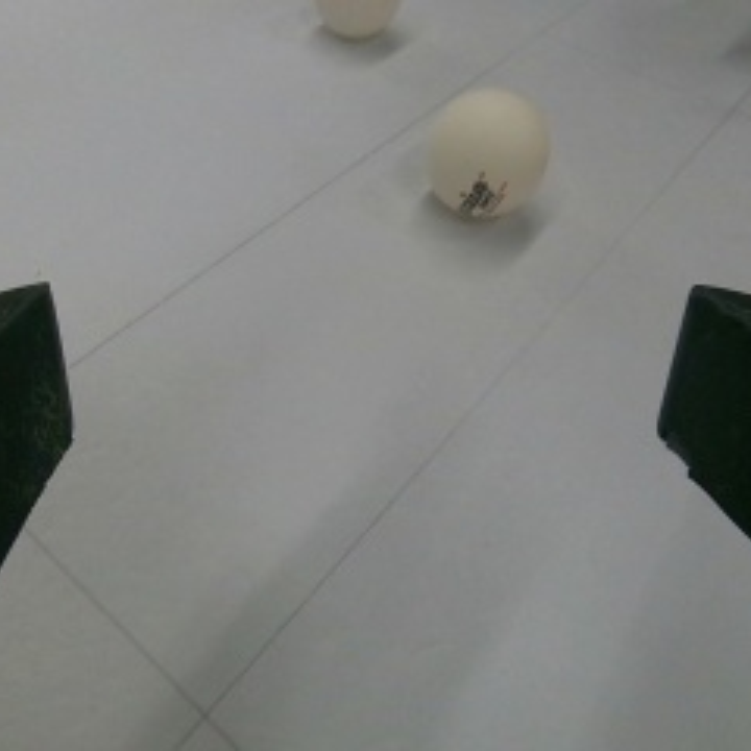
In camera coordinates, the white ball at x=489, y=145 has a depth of 20.7 cm.
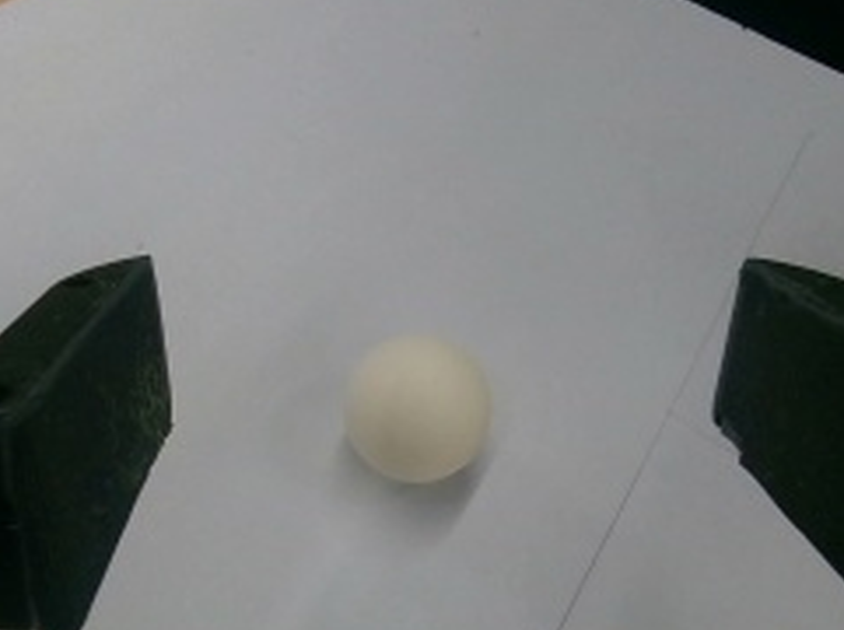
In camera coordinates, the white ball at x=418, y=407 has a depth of 19.0 cm.
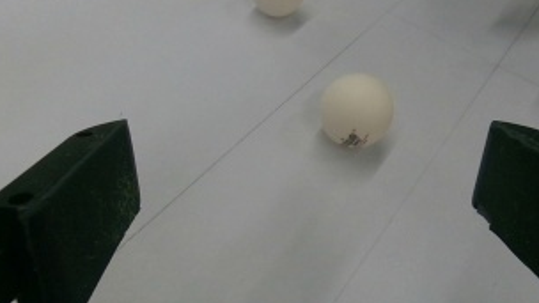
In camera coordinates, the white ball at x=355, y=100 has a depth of 19.6 cm.
